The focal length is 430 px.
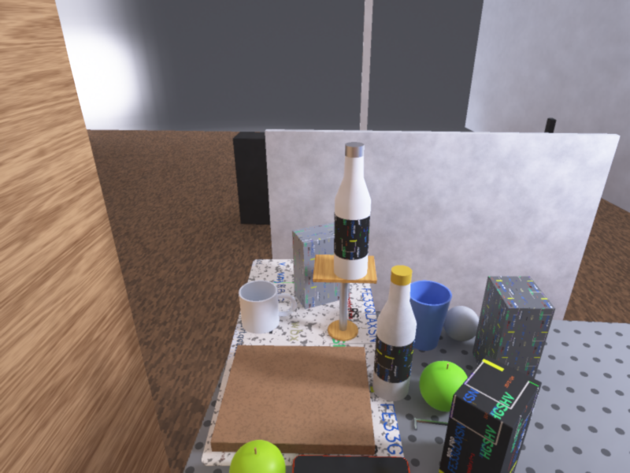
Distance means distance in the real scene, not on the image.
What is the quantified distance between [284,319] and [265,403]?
0.783ft

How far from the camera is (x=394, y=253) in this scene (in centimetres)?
124.3

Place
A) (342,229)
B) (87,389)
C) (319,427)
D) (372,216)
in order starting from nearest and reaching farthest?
(319,427) < (342,229) < (87,389) < (372,216)

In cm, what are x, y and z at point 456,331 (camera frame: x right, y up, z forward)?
(26.3, -17.7, 80.5)

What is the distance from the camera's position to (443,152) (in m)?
1.100

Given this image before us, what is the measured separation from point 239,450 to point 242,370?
189mm

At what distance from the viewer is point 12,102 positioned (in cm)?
63.5

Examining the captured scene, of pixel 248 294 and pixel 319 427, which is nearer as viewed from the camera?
pixel 319 427

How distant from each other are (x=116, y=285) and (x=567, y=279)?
1.185m

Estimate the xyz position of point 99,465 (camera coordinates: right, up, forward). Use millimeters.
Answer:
(-444, -472, 893)

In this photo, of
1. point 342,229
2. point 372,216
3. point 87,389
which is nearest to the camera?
point 342,229

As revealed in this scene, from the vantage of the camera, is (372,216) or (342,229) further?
(372,216)

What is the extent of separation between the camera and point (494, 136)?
107.1 cm

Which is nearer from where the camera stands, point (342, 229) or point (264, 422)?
point (264, 422)

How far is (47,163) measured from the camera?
711 millimetres

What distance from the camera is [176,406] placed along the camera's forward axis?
152.0 centimetres

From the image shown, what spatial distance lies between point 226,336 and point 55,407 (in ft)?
3.649

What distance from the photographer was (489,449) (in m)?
0.492

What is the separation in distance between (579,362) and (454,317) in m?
0.233

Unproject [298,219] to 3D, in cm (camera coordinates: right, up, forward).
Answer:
(-4.8, 4.8, 122.3)

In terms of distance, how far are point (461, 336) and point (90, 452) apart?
2.493ft

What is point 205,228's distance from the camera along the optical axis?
280.8 centimetres

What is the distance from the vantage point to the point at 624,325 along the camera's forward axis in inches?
34.39
